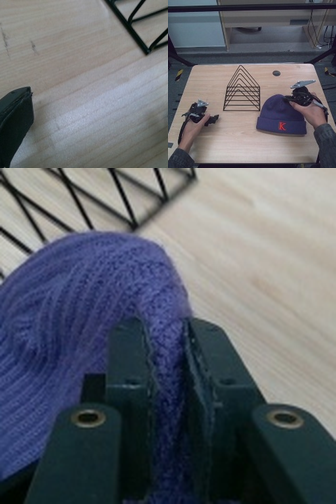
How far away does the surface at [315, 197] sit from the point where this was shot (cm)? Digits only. 29.8
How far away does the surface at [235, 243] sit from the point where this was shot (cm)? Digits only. 27.9
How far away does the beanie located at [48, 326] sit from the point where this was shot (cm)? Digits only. 15.8
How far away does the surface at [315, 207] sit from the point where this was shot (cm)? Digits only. 29.4
